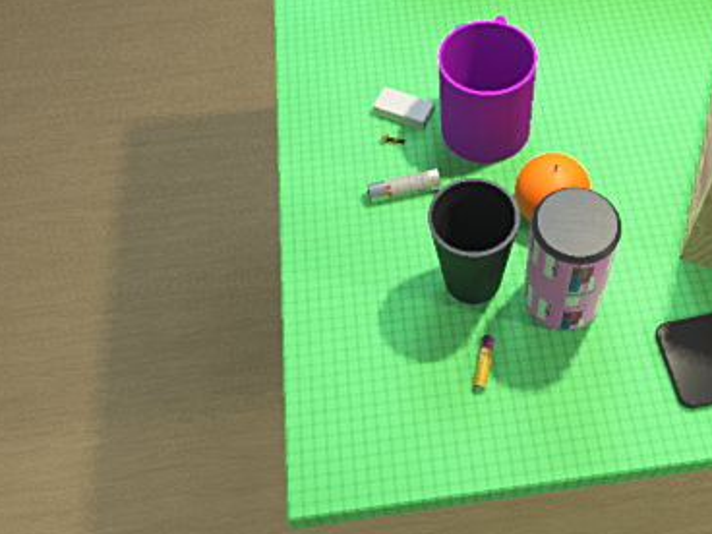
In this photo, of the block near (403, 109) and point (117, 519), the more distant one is point (117, 519).
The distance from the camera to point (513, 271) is 716 mm.
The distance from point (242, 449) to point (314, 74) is 879 mm.
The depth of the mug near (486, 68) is 778 mm.
